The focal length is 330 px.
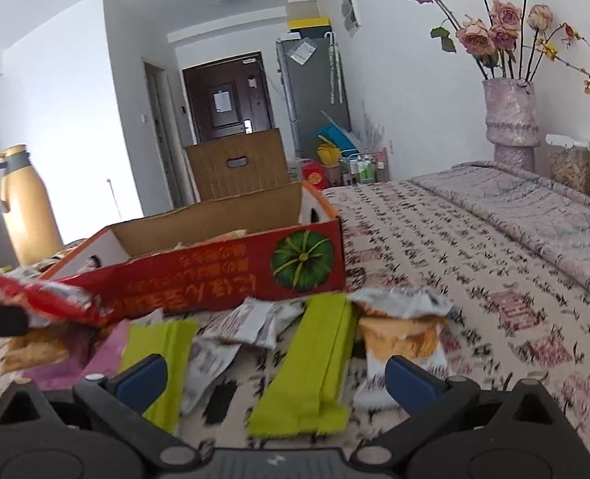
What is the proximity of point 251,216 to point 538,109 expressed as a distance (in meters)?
0.691

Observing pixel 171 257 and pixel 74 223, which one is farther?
pixel 74 223

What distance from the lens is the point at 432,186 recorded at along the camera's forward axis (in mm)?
627

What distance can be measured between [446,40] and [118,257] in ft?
2.460

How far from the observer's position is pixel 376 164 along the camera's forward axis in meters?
2.057

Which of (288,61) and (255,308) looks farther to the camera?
(288,61)

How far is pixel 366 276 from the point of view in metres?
0.326

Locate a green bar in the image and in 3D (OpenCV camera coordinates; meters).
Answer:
[310,363], at (0.010, 0.072, 0.185)

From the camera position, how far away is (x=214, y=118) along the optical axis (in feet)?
14.963

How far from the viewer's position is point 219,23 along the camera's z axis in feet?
12.552

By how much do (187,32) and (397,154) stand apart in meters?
3.741

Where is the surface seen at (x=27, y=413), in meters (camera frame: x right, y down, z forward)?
(-0.069, 0.043, 0.056)

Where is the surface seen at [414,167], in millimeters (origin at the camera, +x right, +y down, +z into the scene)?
(603, -374, 1587)

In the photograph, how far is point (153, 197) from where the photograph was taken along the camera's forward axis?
9.987 feet

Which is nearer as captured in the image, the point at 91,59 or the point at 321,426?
the point at 321,426

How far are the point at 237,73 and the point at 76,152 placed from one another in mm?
2703

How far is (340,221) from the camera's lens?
288mm

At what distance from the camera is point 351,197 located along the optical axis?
662mm
